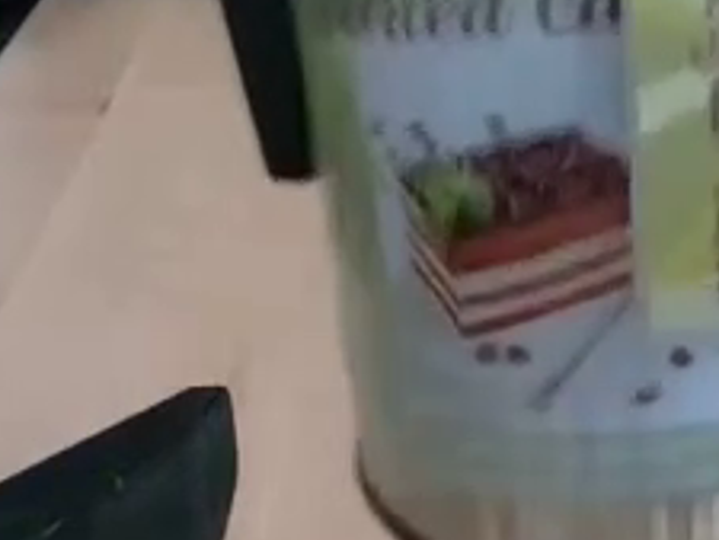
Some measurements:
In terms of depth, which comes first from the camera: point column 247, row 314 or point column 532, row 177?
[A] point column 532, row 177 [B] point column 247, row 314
A

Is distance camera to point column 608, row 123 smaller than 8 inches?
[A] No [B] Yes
B

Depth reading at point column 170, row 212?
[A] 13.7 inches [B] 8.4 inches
A

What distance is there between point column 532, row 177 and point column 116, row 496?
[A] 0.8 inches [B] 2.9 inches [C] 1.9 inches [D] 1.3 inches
C

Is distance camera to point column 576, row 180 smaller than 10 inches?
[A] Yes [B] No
A

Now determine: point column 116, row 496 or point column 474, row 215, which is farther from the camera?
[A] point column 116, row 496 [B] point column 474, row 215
B

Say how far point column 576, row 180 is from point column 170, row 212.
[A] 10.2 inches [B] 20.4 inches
A

